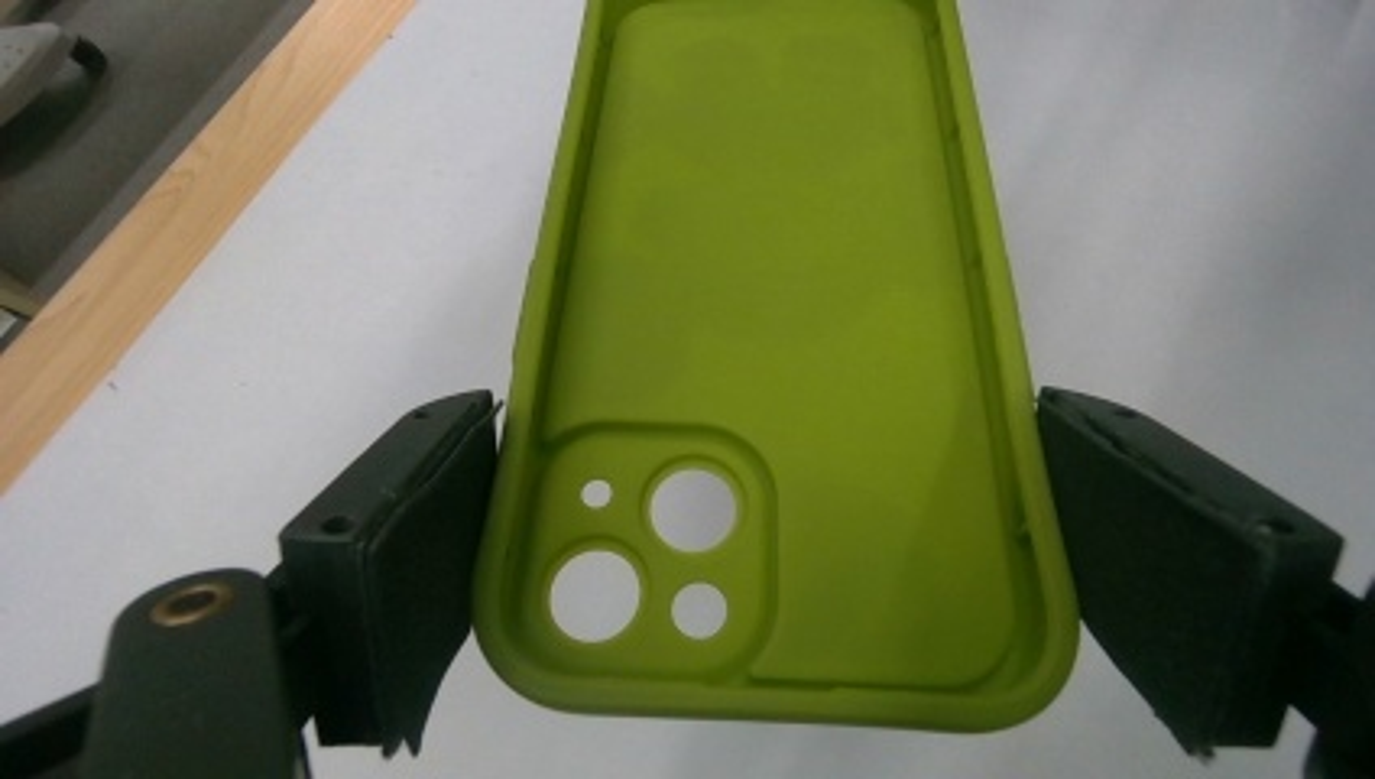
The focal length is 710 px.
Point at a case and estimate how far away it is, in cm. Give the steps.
Position in the image: (779, 326)
Edges: (514, 366), (1026, 366)
Apparent size = 1026 − 514 = 512 px
Physical size ≈ 6.8 cm
Distance from the camera = focal length × physical size ÷ apparent size = 710 × 6.8 ÷ 512 = 9.4 cm
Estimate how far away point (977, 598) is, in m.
0.083
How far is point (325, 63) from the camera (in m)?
0.384
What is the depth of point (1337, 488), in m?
0.197
